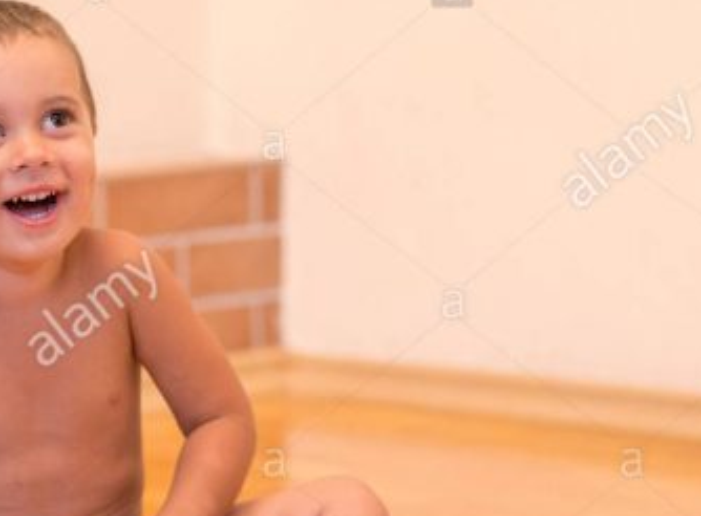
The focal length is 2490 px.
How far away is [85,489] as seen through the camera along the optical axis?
1524mm

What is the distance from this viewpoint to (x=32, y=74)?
1.46 meters

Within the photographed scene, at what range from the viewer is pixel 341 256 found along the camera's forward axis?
2590mm

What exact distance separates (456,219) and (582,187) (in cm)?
16

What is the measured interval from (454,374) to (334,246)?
21 cm

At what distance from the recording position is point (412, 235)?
252 centimetres

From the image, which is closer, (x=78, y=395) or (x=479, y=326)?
(x=78, y=395)

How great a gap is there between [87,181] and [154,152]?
3.75 ft

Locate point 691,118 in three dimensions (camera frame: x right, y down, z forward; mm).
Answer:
(311, -127, 2291)

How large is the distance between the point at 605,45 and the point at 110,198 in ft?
1.66

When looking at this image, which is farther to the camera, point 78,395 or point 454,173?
point 454,173

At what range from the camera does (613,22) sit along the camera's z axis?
7.67ft

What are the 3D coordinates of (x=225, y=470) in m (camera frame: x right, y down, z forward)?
(-0.08, 0.13, 1.50)

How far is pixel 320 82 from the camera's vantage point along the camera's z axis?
2575mm

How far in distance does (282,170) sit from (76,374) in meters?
1.13

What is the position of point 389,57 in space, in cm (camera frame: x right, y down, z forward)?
(4, -20, 252)

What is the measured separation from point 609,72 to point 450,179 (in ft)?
0.72

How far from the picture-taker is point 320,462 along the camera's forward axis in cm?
218

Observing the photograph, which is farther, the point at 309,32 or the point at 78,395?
the point at 309,32

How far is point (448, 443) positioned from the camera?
2274 millimetres

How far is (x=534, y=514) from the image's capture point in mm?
1951
